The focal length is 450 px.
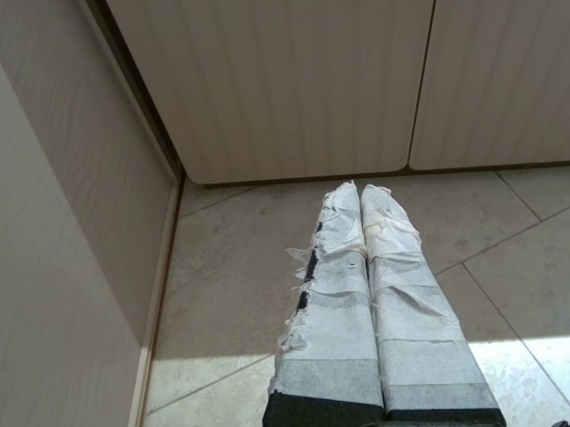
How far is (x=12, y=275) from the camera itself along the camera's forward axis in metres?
0.458

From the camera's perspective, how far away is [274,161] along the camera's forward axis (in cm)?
84.9

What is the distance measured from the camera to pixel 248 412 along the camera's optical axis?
68.9 centimetres

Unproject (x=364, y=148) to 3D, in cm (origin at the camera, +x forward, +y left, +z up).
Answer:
(81.5, -14.5, 11.7)

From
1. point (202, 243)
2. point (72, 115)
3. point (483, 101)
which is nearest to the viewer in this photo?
point (72, 115)

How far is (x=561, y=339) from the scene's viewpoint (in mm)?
688

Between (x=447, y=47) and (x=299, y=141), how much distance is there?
0.945 feet

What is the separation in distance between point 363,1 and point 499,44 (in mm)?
213

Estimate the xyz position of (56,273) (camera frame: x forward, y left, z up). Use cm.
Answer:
(52.8, 25.7, -6.9)

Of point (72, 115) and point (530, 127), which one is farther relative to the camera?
point (530, 127)

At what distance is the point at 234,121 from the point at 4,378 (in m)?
0.483

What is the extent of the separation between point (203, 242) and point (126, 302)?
0.217 m

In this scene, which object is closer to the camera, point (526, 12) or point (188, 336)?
point (526, 12)

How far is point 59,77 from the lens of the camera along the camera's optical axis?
554mm

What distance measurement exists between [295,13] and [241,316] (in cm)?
48.5

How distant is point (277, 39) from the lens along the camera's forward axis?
0.627 metres

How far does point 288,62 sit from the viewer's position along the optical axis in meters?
0.660

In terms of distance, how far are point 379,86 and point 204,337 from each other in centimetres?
50.0

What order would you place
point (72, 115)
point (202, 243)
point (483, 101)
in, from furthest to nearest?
1. point (202, 243)
2. point (483, 101)
3. point (72, 115)

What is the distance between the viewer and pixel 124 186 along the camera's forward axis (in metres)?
0.718

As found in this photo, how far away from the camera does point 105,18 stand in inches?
25.56

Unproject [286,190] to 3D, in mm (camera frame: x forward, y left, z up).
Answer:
(927, -6, 47)

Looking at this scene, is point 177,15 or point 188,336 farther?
point 188,336
